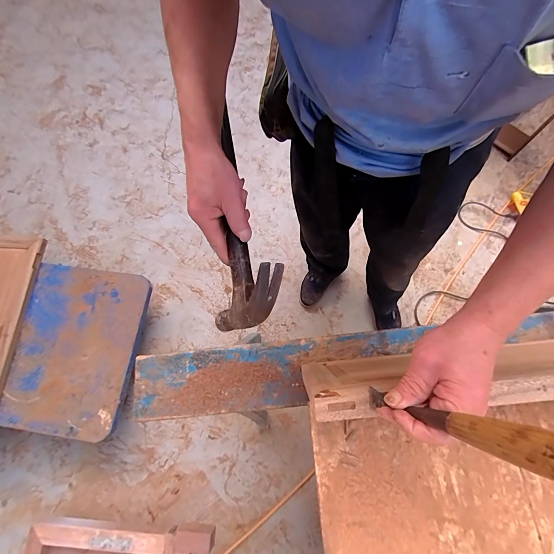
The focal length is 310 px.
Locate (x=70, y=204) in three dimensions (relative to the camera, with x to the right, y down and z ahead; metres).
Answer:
(-0.931, -0.328, 1.378)

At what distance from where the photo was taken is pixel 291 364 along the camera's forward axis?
0.679m

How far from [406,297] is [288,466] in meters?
0.758

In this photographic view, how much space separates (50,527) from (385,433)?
0.985 metres

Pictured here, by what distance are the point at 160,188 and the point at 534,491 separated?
4.876 ft

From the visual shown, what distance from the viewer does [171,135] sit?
147.0 centimetres

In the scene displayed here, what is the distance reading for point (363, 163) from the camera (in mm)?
401

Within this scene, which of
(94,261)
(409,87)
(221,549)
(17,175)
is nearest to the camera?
(409,87)

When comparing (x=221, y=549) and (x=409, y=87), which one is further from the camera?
(x=221, y=549)

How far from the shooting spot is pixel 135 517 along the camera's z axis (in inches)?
40.29

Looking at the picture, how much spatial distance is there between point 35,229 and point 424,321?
1682mm

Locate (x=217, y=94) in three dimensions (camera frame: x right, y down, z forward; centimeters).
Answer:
(-7.0, -21.6, 36.2)

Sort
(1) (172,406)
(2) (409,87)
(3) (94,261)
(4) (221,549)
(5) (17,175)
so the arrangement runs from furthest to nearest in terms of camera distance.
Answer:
(5) (17,175) → (3) (94,261) → (4) (221,549) → (1) (172,406) → (2) (409,87)

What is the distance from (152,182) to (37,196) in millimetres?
535

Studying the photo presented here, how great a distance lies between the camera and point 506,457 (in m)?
0.195

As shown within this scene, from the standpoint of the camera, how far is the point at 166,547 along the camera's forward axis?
812mm

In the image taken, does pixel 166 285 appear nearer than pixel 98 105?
Yes

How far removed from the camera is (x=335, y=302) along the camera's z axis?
120.9 cm

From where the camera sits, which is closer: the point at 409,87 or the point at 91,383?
the point at 409,87

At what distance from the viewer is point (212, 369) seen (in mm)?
685

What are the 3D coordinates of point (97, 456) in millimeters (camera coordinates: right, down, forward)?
(-642, 642, 1092)

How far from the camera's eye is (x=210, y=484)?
1.050m

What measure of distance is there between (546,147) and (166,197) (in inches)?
65.88
